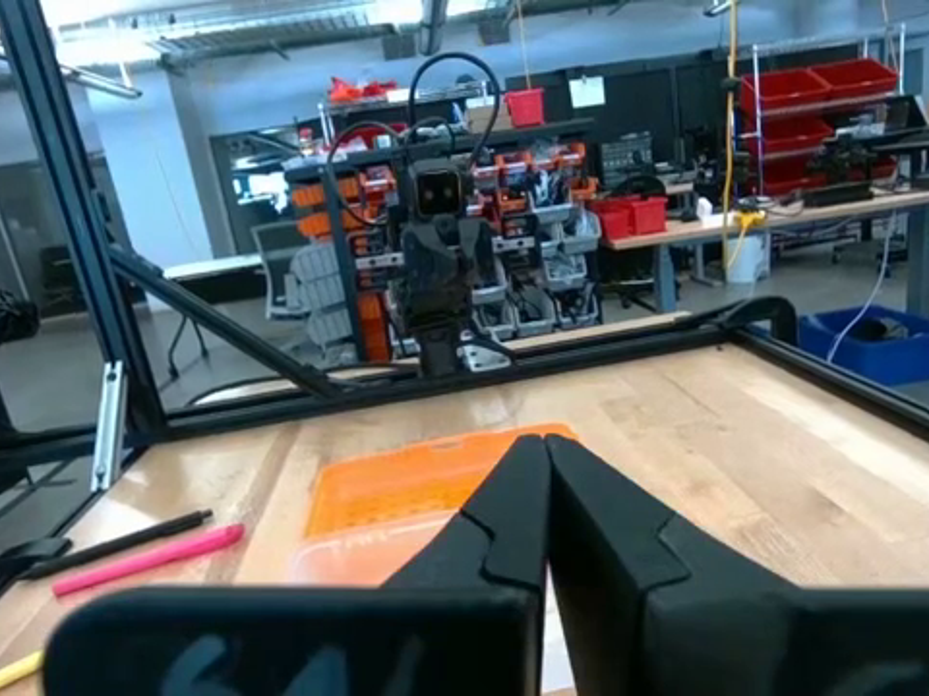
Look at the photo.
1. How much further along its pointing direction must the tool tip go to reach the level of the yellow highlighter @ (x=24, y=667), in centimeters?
About 18.8 cm, forward only.
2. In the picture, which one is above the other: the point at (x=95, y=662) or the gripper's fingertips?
The gripper's fingertips appear above the point at (x=95, y=662) in the picture.
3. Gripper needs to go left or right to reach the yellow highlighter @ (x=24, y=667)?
For the yellow highlighter @ (x=24, y=667), it's left.
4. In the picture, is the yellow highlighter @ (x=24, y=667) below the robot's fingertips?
Yes.
